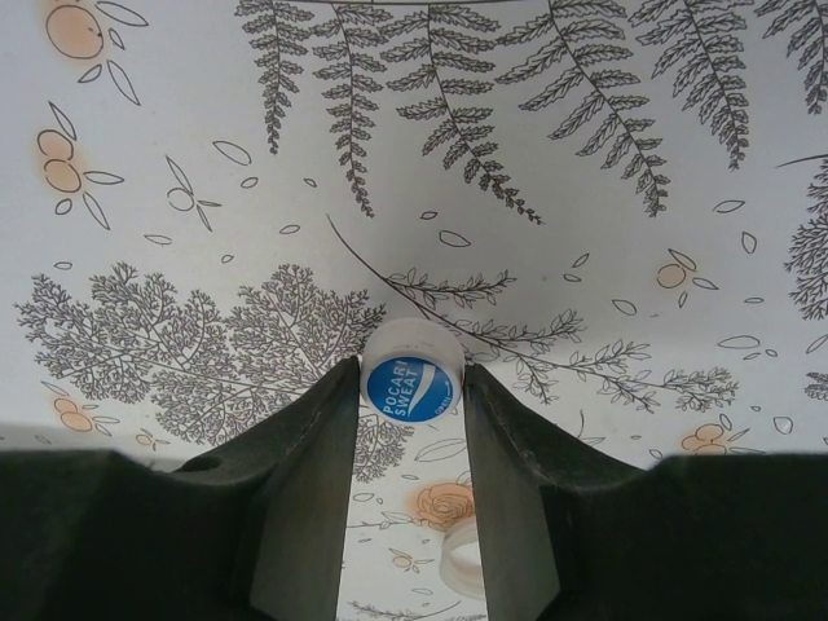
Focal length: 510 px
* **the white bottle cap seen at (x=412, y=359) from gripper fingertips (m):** 0.017
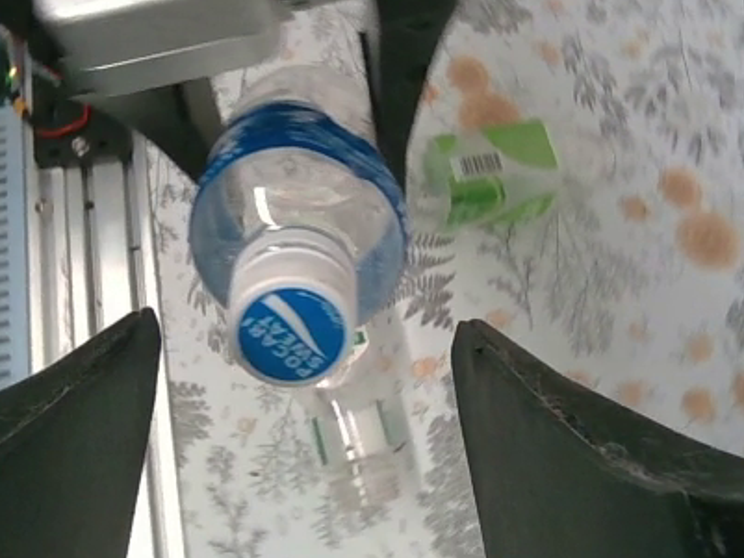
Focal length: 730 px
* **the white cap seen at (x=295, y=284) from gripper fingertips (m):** 0.014
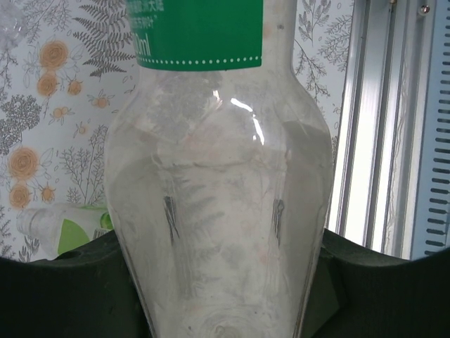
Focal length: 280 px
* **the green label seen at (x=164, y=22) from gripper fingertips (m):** 0.110
